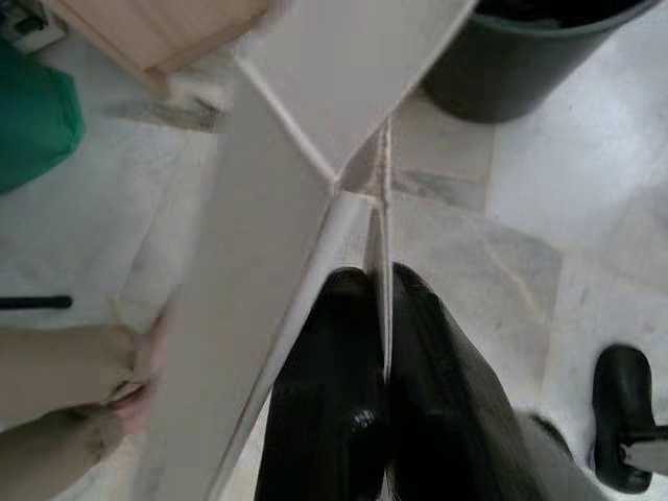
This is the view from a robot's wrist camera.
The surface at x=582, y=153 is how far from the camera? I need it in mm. 649 mm
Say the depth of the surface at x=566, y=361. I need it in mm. 613 mm
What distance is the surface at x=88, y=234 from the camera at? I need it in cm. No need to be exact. 83 cm
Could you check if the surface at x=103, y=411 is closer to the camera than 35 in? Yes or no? Yes
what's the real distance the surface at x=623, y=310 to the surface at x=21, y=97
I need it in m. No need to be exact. 1.07 m
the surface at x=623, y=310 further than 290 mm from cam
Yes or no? Yes
